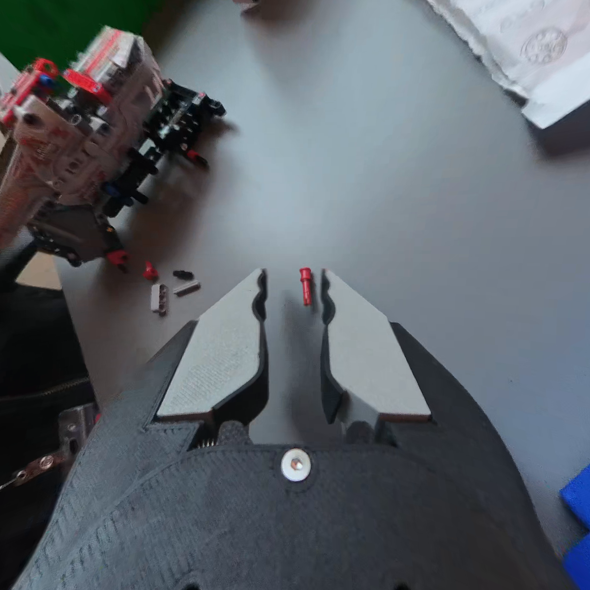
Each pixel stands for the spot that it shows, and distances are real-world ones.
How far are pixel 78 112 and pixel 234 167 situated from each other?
10.1 centimetres

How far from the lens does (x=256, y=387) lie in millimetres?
71

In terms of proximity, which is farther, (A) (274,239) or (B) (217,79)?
(B) (217,79)

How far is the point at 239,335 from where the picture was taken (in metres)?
0.087

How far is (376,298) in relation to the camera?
144 millimetres

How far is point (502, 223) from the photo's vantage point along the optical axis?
0.128 metres

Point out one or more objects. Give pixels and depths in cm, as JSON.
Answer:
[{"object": "white paper bag", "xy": [526, 48], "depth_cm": 13.0}, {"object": "red pin", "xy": [305, 285], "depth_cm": 15.3}]

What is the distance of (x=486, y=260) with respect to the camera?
128 millimetres

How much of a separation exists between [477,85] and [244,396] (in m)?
0.210

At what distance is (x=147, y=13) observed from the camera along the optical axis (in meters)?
0.280

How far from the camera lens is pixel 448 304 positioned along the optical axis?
0.130 m

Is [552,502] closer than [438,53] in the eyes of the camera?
Yes

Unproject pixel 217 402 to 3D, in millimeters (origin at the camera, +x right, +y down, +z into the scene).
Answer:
(-21, 28, 65)

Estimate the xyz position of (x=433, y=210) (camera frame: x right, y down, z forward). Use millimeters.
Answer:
(79, -49, 142)

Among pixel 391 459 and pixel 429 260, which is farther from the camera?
pixel 429 260

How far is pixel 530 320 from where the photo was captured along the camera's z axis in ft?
0.384

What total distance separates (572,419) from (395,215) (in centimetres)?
12.5

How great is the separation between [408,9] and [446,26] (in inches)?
1.37
